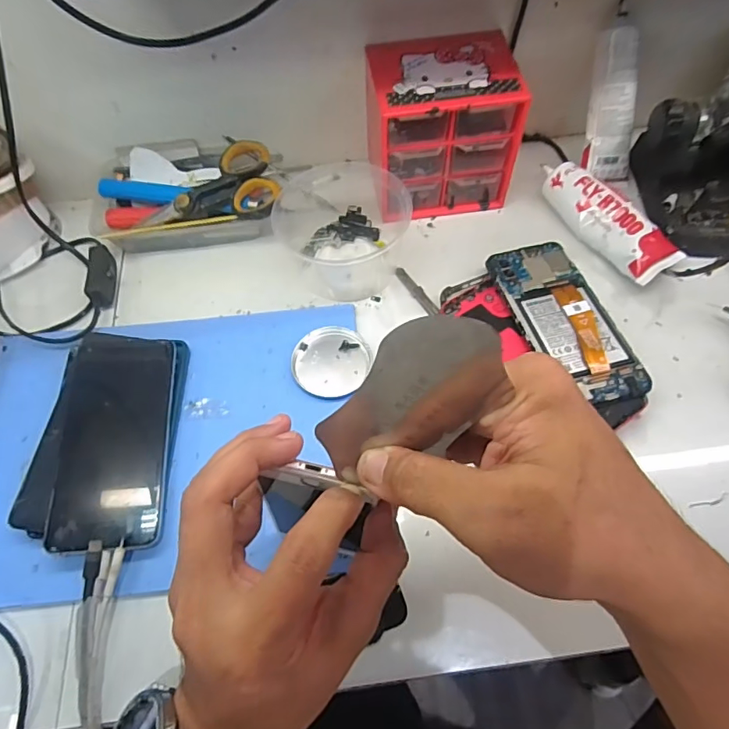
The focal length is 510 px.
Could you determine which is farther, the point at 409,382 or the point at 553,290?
the point at 553,290

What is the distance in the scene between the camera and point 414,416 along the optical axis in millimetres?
208

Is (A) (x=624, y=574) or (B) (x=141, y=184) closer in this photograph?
(A) (x=624, y=574)

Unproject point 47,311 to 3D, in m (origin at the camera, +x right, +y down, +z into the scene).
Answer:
(-0.290, -0.049, 0.464)

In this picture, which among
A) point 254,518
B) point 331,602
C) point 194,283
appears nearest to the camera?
point 331,602

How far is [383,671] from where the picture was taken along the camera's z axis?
318 millimetres

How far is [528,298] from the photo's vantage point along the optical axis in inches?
16.84

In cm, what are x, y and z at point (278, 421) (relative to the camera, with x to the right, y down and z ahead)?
(-4.4, 2.9, 25.7)

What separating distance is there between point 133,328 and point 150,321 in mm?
16

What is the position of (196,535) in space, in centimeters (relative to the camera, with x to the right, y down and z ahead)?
(-6.9, 6.9, 20.7)

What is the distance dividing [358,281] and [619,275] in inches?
9.33

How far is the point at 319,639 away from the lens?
0.717 ft

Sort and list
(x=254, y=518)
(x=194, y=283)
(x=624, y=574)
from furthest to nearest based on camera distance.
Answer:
(x=194, y=283) → (x=254, y=518) → (x=624, y=574)

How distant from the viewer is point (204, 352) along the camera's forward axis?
1.419ft

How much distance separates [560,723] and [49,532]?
92.5 cm

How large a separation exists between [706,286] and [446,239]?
234mm

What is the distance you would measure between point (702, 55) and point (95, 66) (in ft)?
1.85

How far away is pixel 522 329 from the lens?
414 millimetres

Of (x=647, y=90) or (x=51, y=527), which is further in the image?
(x=647, y=90)

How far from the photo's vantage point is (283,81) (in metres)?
0.47

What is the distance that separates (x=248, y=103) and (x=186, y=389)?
28.0cm

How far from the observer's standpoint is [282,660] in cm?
19.7

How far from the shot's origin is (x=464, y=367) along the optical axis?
0.19 meters
